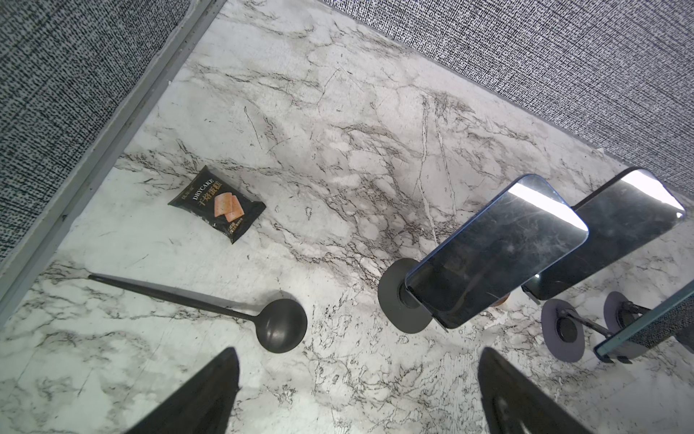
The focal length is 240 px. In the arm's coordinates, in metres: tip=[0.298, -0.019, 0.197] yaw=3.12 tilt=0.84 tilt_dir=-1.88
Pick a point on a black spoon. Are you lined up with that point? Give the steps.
Black spoon: pixel (282, 324)
Going straight down, the gripper lands at: (304, 328)
Gap right in the image ≈ -0.023 m
Gap up in the image ≈ 0.004 m
Image right, in the arm's axes = (cos(yaw), sin(yaw)) = (cos(3.12), sin(3.12)) = (-1.000, 0.022)
Image up, in the arm's axes = (-sin(yaw), cos(yaw)) = (-0.022, -1.000)
Move = gap right · image right + gap up · image up = -0.023 · (-1.000, 0.022) + 0.004 · (-0.022, -1.000) = (0.023, -0.005) m
Target = tip + move = (0.298, -0.019) + (0.023, -0.005) = (0.321, -0.024) m
Distance to move = √(0.023² + (-0.005)²) = 0.024 m
Lined up (within 0.02 m)? 0.024 ≥ 0.02, so no
